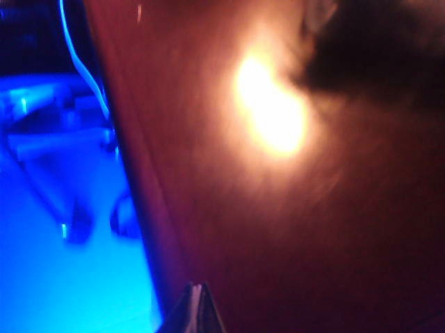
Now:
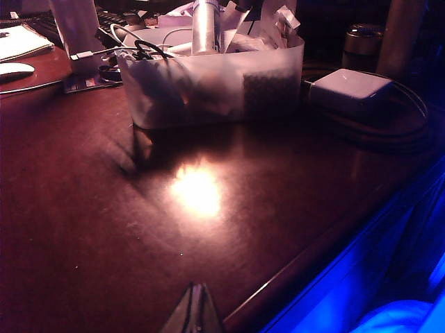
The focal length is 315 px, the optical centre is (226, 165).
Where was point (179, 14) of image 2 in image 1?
out of view
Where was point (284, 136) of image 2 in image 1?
out of view
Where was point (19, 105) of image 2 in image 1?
out of view
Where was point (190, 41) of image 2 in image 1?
out of view
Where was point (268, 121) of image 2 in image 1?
out of view
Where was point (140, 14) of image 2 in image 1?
out of view
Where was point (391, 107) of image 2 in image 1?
out of view
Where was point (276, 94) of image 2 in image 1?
out of view
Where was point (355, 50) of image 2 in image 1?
out of view
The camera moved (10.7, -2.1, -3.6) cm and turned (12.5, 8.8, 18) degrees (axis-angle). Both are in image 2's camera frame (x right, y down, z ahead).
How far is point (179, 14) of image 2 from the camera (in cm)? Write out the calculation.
Same point in image 1: out of view, so can't triangulate
Estimated depth: about 52.3 cm
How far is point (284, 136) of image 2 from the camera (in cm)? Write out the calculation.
Same point in image 1: out of view, so can't triangulate
Estimated depth: about 37.1 cm
